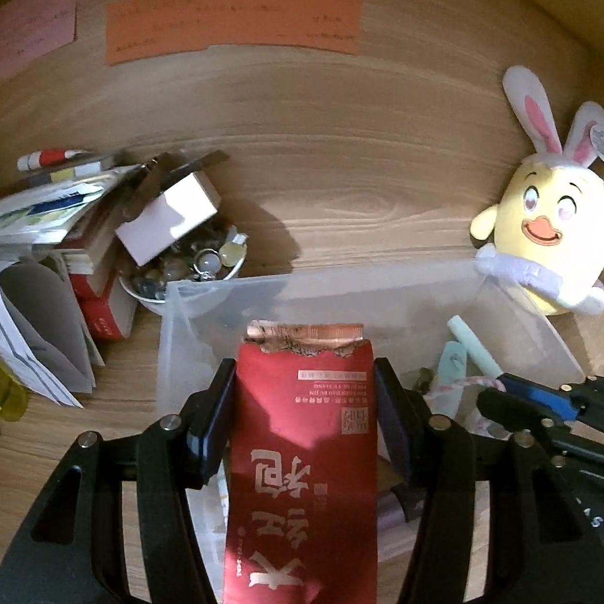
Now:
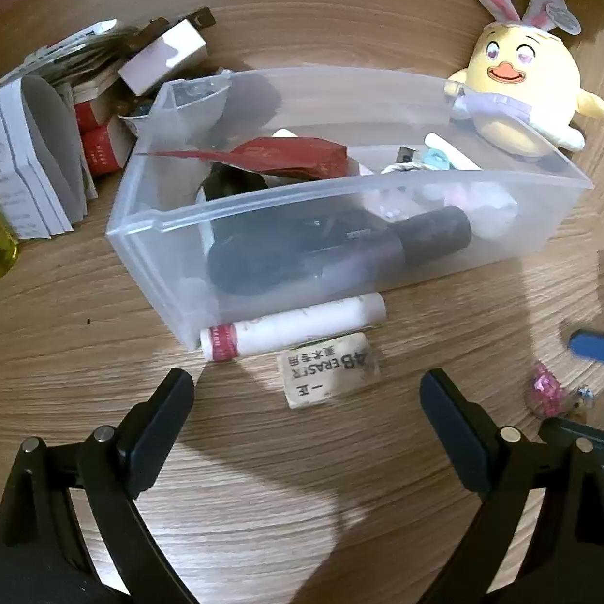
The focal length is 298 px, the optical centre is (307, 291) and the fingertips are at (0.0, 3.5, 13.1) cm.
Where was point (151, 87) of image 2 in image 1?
[155, 257]
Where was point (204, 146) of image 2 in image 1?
[215, 327]
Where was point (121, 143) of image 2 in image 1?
[123, 306]
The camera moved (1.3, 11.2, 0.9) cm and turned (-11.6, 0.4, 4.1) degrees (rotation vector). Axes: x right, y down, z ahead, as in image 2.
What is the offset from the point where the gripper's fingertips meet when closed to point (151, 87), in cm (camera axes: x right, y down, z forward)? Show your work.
Match in image 1: (155, 257)
Lens distortion: too large to triangulate
Depth by eye ≈ 17.8 cm
Right of the camera ≈ -12.9 cm
Down from the camera ≈ -16.8 cm
From the fingertips = (right, down, depth) − fingertips = (-12.9, -16.8, 17.8) − (0.0, 3.5, 13.1) = (-12.9, -20.3, 4.7) cm
If I closed now, would that point be between the fingertips? no
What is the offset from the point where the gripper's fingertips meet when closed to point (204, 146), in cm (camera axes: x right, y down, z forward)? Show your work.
Match in image 1: (215, 327)
Lens distortion: too large to triangulate
Depth by eye ≈ 20.2 cm
Right of the camera ≈ -8.0 cm
Down from the camera ≈ -11.2 cm
From the fingertips = (right, down, depth) − fingertips = (-8.0, -11.2, 20.2) − (0.0, 3.5, 13.1) = (-8.0, -14.7, 7.1) cm
If I closed now, would that point be between the fingertips? no
